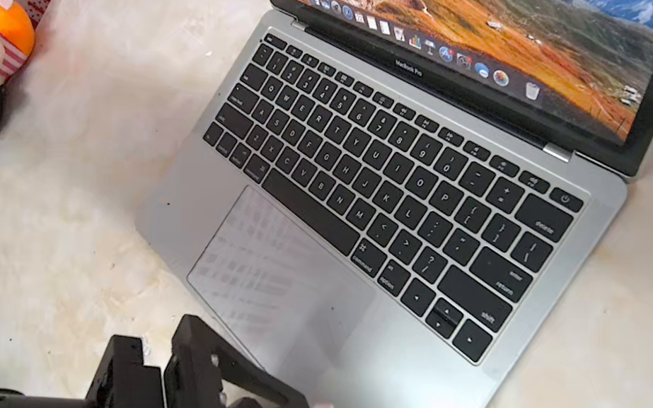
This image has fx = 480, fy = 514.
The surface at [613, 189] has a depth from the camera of 24.7 cm.
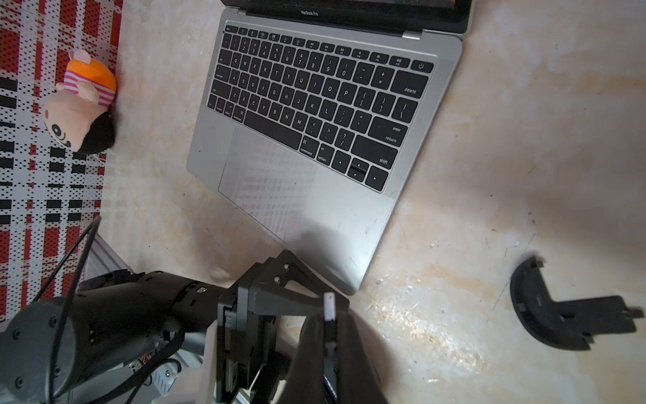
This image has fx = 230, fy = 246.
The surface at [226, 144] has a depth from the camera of 30.5 cm.
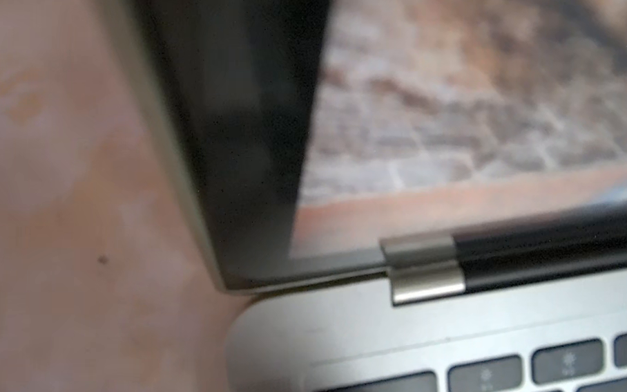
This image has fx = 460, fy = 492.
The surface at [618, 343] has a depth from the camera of 9.4 cm.
